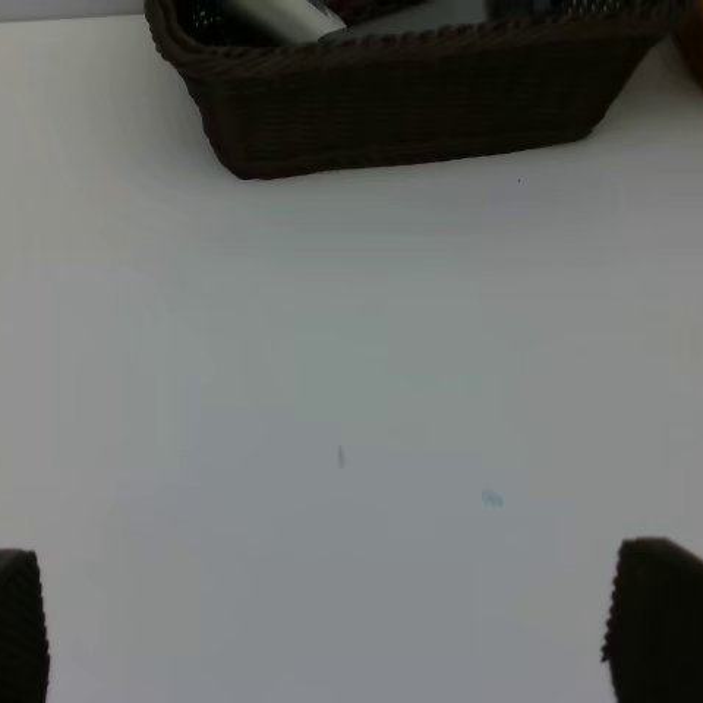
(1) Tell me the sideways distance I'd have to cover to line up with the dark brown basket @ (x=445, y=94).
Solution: Right: 3.1 inches
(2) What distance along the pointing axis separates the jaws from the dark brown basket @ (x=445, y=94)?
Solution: About 16.5 inches
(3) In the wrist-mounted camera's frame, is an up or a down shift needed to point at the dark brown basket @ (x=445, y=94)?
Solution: Up
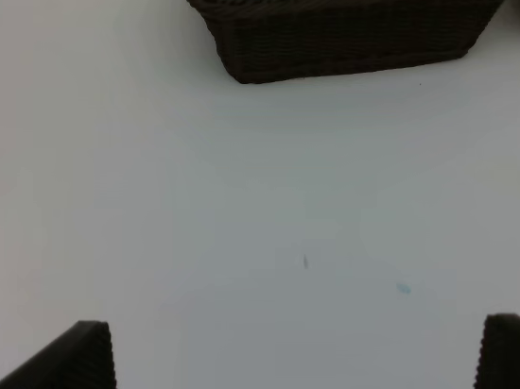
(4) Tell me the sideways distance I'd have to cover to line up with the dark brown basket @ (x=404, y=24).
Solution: Right: 4.2 inches
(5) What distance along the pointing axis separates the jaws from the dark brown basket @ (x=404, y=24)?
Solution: About 16.6 inches
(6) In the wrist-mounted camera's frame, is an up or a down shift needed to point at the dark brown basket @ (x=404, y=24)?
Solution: Up
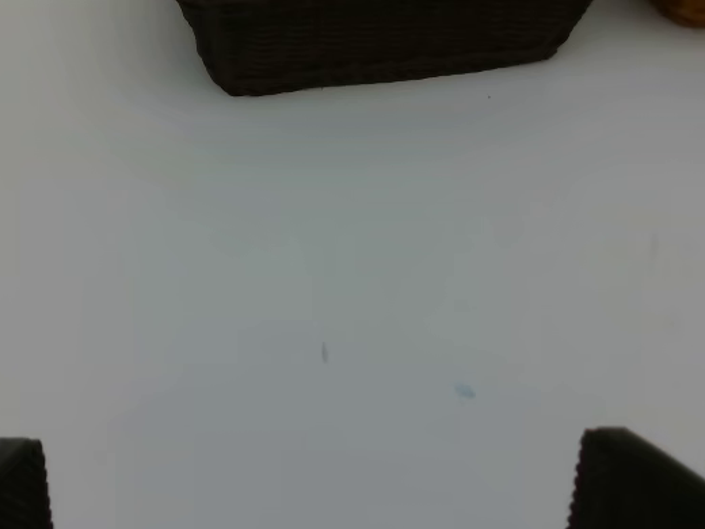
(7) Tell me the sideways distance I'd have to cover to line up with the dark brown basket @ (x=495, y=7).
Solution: Right: 4.9 inches
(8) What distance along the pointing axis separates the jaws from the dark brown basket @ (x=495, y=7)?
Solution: About 16.7 inches
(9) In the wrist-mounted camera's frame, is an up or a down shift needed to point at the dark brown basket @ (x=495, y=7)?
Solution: Up
